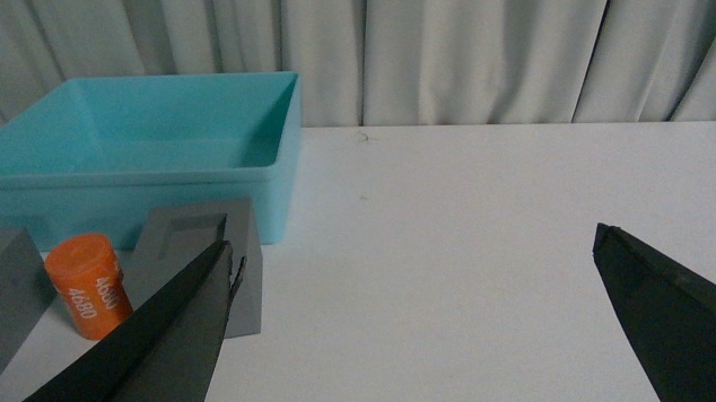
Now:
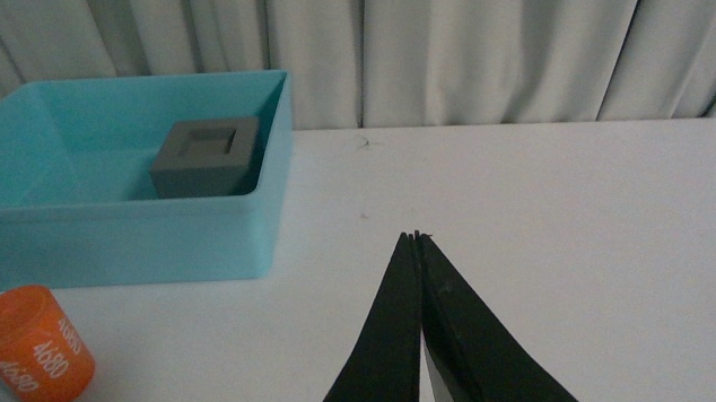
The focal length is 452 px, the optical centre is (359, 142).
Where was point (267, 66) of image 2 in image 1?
[279, 68]
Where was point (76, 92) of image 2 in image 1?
[111, 88]
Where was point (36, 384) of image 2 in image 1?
[95, 312]
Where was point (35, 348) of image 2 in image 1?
[97, 280]
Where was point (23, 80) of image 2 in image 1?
[63, 77]
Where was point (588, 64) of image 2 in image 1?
[563, 71]
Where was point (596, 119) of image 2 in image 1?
[571, 121]
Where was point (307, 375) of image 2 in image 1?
[315, 317]
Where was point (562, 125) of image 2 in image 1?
[541, 126]
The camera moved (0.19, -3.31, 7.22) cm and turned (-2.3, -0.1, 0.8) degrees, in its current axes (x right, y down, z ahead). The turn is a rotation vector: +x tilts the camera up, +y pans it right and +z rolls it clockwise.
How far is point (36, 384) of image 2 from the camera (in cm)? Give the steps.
Same point in image 1: (95, 312)
Lens distortion: small
Without the rotation = (95, 312) rotated by (2.3, 0.1, -0.8) degrees = (102, 295)
Shift in y = 295 - 384 = -89 px
Pixels from centre = 295 - 142 = 153 px
Depth = (focal length * move down - pixels from centre * move ahead) / shift = (452 * (-3.31) - 153 * 7.22) / (-89) = (-1496.12 - 1104.66) / (-89) = -2600.78 / (-89) = 29.2 cm
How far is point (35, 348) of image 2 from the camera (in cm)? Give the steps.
Same point in image 1: (97, 280)
Lens distortion: small
Without the rotation = (97, 280) rotated by (2.3, 0.1, -0.8) degrees = (103, 264)
Shift in y = 264 - 348 = -84 px
Pixels from centre = 264 - 142 = 122 px
Depth = (focal length * move down - pixels from centre * move ahead) / shift = (452 * (-3.31) - 122 * 7.22) / (-84) = (-1496.12 - 880.84) / (-84) = -2376.96 / (-84) = 28.3 cm
